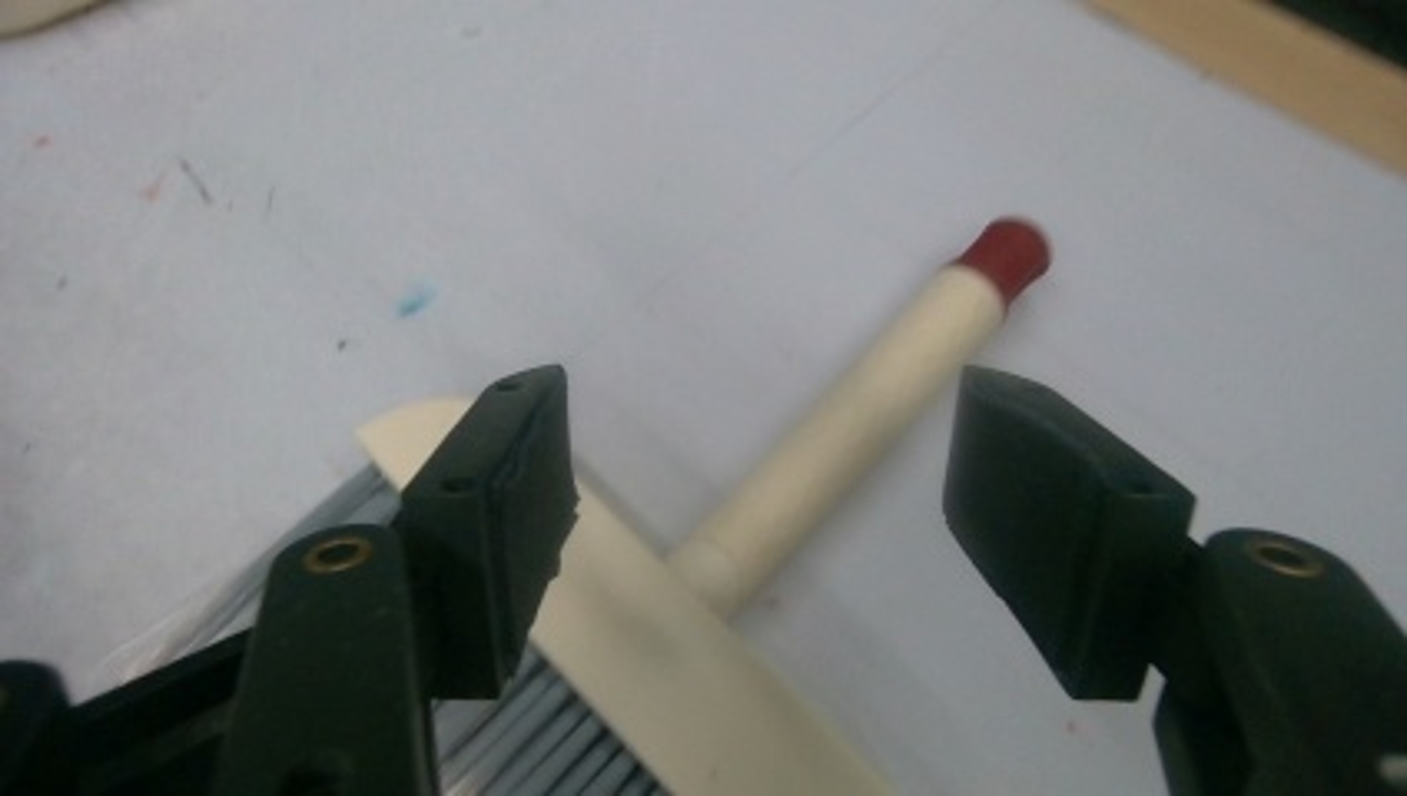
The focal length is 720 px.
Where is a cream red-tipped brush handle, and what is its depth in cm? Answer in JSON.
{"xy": [847, 429], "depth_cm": 17.8}
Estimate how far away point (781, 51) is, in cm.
26.5
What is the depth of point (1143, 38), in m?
0.28
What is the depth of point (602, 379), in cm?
20.0
